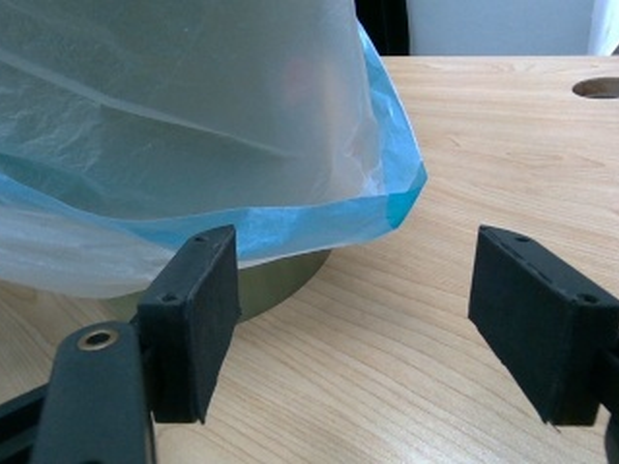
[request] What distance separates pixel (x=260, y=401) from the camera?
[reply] 18.9 centimeters
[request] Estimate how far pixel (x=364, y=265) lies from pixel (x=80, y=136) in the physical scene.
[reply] 15.6 centimeters
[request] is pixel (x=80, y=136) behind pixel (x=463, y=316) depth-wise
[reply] no
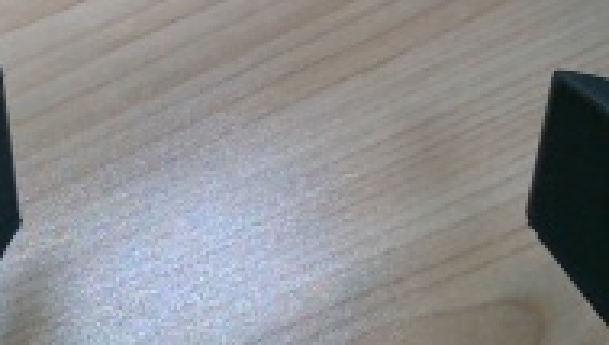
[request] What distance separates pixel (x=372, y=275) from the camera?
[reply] 12.5 centimeters
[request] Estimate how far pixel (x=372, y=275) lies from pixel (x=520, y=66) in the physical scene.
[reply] 6.2 centimeters
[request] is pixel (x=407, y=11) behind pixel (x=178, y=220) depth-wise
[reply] yes
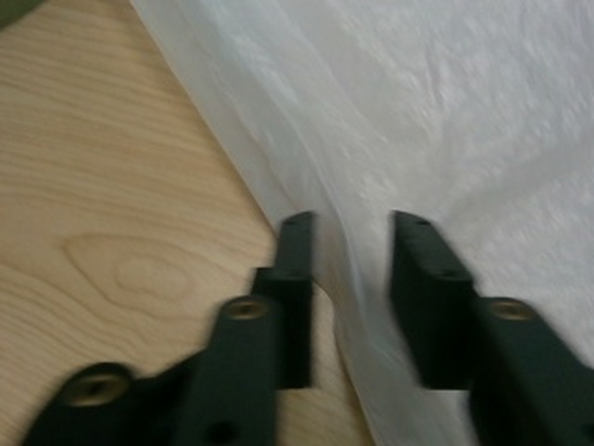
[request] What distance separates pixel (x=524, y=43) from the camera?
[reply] 14.5 centimeters
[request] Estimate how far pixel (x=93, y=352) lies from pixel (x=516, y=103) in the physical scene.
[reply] 14.9 centimeters
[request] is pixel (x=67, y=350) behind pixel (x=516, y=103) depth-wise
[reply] no
